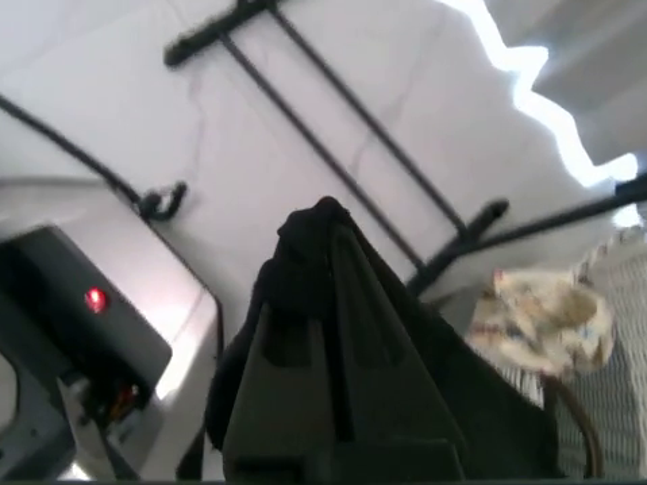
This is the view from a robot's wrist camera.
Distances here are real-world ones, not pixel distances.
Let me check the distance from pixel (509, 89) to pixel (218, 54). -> approx. 721 mm
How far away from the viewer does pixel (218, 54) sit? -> approx. 955 mm
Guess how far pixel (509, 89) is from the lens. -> approx. 1132 mm
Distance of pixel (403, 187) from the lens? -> approx. 1029 mm
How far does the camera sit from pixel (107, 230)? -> approx. 590 mm
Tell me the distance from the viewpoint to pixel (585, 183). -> approx. 1136 mm
